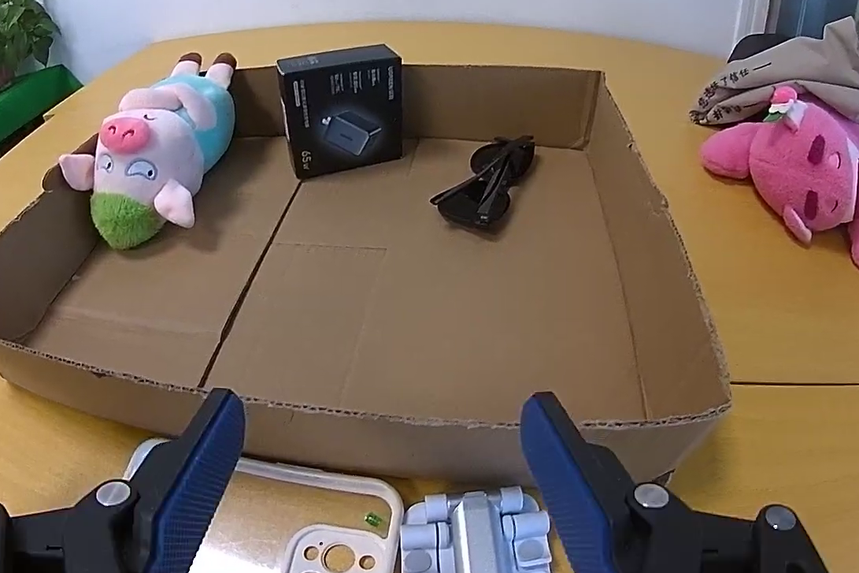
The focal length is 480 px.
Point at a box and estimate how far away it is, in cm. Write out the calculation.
Pixel: (340, 98)
Edges: (284, 119), (401, 102)
Apparent span = sqrt((401 - 284)**2 + (119 - 102)**2) = 118 px
Actual span ~ 9.8 cm
Depth = focal length * actual span / apparent span = 480 * 9.8 / 118 = 39.9 cm
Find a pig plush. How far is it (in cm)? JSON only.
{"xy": [170, 130], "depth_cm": 33.7}
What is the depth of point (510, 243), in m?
0.33
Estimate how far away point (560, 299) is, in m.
0.29
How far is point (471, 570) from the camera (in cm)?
16.2
